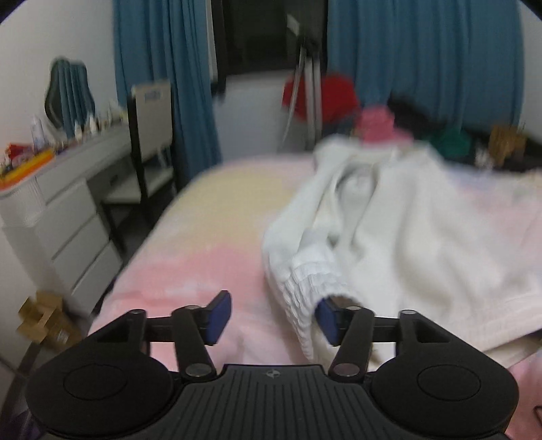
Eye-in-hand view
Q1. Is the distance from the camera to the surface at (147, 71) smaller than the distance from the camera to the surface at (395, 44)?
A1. no

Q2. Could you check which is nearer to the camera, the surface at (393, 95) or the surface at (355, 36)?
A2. The surface at (355, 36) is closer.

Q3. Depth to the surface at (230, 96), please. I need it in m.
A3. About 1.60 m.

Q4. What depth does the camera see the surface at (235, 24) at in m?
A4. Maybe 1.34 m.

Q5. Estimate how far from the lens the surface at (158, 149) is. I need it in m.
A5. I'd estimate 1.23 m.

